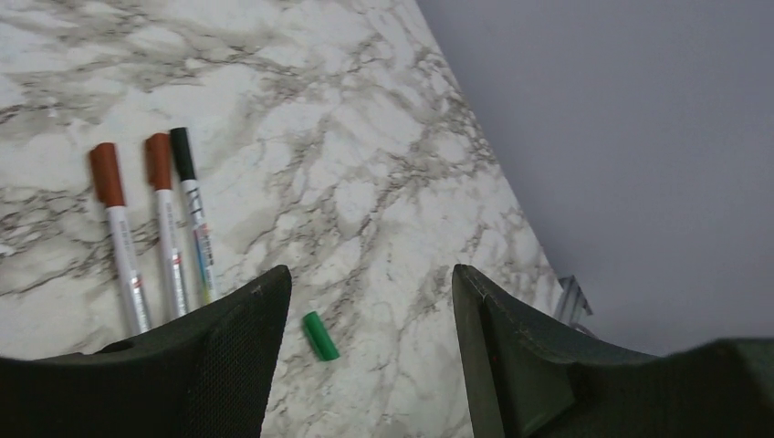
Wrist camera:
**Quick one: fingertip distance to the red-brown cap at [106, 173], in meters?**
0.191 m, roughly.

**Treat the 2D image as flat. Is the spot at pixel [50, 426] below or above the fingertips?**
In the 2D image, the spot at pixel [50, 426] is below the fingertips.

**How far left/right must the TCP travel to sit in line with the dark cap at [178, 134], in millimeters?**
About 140 mm to the left.

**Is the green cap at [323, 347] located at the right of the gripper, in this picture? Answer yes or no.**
no

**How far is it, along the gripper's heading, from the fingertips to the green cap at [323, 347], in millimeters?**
43 mm or so.

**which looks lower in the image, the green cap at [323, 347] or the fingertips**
The green cap at [323, 347] is lower in the image.

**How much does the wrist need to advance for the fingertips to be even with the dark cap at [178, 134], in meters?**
Around 0.145 m forward.

